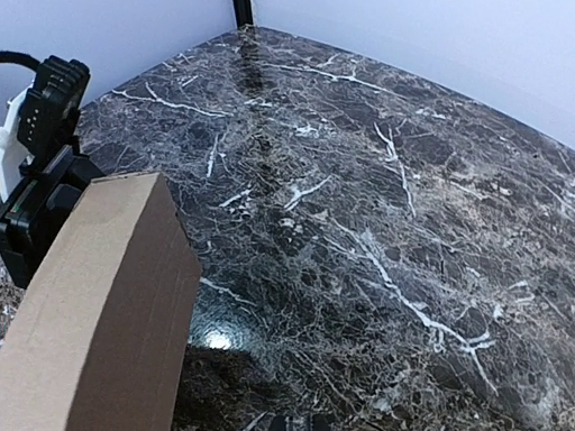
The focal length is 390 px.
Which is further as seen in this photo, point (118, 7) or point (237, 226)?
point (118, 7)

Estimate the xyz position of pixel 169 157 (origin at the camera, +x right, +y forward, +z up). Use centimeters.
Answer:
(-15.5, 48.6, 7.7)

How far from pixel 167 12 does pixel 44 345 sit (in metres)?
0.760

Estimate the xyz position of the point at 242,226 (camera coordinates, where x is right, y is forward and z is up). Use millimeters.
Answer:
(-47, 396, -11)

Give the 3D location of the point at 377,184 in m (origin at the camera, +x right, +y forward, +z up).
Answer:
(0.101, 0.422, 0.035)

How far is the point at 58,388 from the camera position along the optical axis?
11.6 cm

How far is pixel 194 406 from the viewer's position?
273 millimetres

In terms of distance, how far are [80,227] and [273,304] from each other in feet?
0.627

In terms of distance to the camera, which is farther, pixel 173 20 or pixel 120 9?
pixel 173 20

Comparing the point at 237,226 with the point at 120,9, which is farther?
the point at 120,9

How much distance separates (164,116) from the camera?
0.558 metres

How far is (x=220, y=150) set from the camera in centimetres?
48.4

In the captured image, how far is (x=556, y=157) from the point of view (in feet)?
1.435

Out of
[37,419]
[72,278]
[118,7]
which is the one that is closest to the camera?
[37,419]

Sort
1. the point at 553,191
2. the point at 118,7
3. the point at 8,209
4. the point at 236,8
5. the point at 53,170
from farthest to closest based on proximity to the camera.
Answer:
the point at 236,8 > the point at 118,7 > the point at 553,191 > the point at 53,170 > the point at 8,209

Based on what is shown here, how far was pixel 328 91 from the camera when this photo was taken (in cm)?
56.3

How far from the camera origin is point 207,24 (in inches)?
31.12

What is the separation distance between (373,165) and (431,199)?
82mm

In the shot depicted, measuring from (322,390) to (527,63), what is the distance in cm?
52.0

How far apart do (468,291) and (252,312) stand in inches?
7.80

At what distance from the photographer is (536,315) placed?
294 millimetres

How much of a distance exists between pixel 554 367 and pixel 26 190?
1.390 feet

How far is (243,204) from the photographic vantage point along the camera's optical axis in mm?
416
